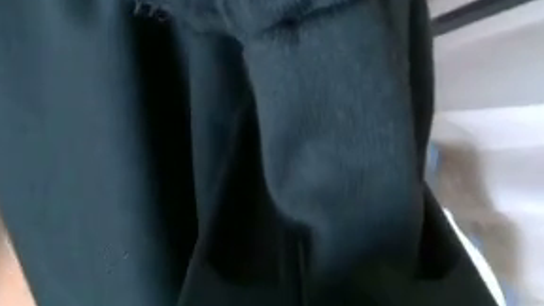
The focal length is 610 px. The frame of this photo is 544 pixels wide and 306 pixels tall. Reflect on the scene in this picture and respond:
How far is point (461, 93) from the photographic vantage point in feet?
3.747

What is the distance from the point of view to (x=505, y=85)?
103.4cm

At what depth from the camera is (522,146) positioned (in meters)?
1.075

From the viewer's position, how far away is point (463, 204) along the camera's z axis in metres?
1.314

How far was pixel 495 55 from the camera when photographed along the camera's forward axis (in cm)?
104.6
